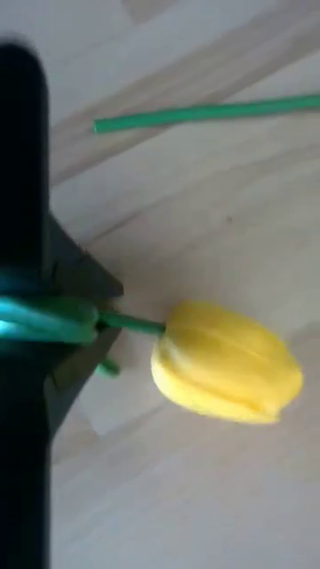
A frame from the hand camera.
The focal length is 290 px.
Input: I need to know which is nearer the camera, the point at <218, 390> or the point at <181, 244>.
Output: The point at <218, 390>, I think.
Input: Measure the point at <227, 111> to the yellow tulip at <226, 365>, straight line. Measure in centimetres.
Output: Approximately 9.8 cm.
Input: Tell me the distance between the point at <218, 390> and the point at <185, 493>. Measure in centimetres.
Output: Approximately 5.0 cm.
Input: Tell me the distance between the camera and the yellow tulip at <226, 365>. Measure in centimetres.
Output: It's roughly 8.1 cm from the lens.
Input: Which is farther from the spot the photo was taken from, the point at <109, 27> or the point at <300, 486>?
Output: Farther: the point at <109, 27>
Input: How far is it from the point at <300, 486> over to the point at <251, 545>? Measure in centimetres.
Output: Roughly 2.7 cm.
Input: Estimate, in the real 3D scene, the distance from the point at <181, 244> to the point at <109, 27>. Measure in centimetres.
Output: The distance is about 10.0 cm.
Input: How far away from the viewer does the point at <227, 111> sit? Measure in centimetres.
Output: 11.5 cm or so.
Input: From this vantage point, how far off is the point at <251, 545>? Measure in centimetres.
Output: 10.1 cm.
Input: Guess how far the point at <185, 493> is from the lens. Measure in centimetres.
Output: Its depth is about 10.3 cm.
